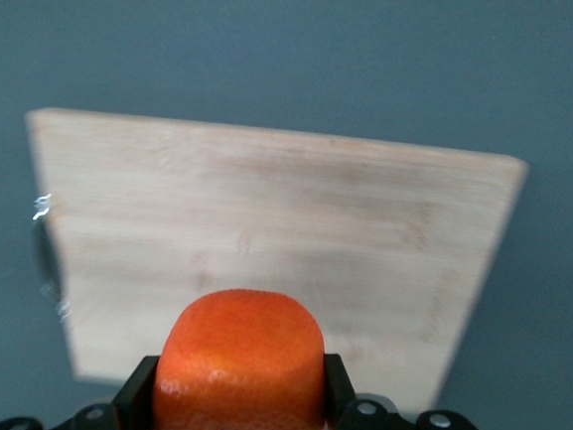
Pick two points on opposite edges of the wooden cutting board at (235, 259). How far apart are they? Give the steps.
Actual span ≈ 32.9 cm
Endpoints: (55, 241), (479, 285)
Span in the image = √((479 - 55)² + (285 - 241)²) = 426 px
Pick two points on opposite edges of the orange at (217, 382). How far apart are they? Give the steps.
Actual span ≈ 6.0 cm
Endpoints: (155, 382), (323, 382)
Span in the image = 323 - 155 = 168 px
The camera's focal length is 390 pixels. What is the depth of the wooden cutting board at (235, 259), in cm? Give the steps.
Depth = focal length · actual span / span in the image = 390 · 32.9 / 426 = 30.1 cm
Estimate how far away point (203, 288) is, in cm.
30.8
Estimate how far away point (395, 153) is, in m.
0.253
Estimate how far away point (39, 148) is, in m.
0.266
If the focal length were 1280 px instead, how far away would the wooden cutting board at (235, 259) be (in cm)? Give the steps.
Depth = focal length · actual span / span in the image = 1280 · 32.9 / 426 = 98.9 cm
